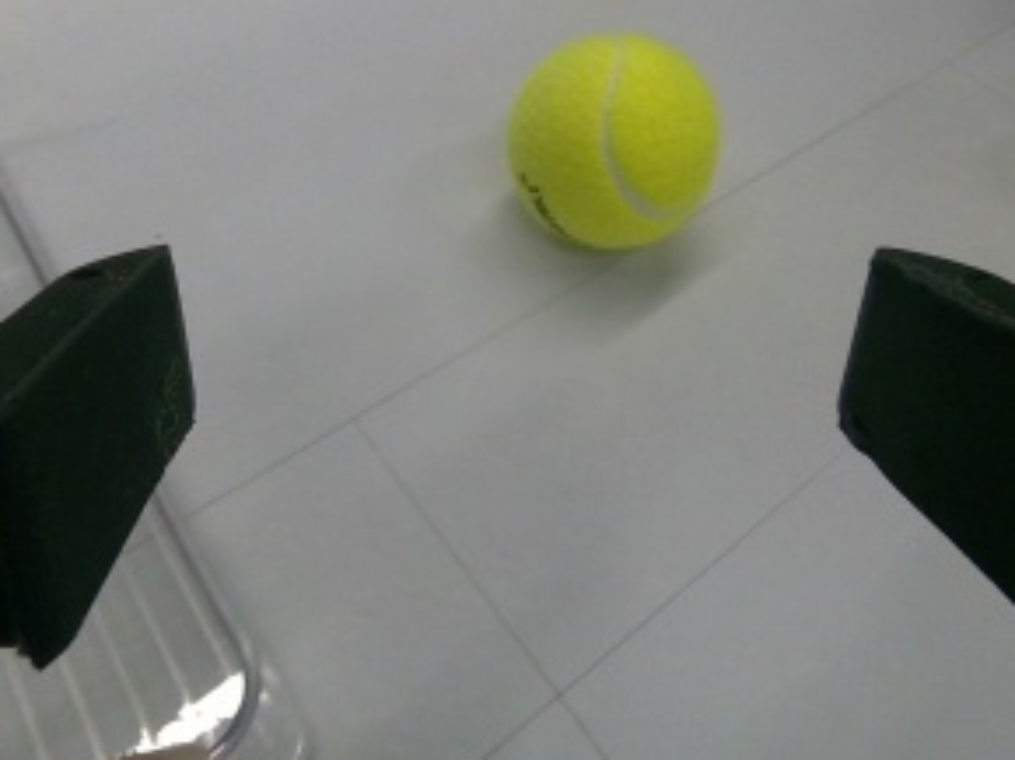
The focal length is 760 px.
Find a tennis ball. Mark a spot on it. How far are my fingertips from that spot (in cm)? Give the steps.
Where the fingertips would meet: at (502, 317), depth ≈ 10.8 cm
Tennis ball: at (614, 120), depth ≈ 21.2 cm
Forward = object depth - fingertip depth = 21.2 - 10.8 = 10.4 cm
Right of the fingertips ≈ 3.6 cm
Down from the fingertips ≈ -6.0 cm
Total distance = √(forward² + right² + down²) = √(10.4² + 3.6² + (-6.0)²) = 12.5 cm
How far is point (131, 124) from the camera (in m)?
0.29
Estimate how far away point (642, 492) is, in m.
0.21
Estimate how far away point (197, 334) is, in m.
0.23
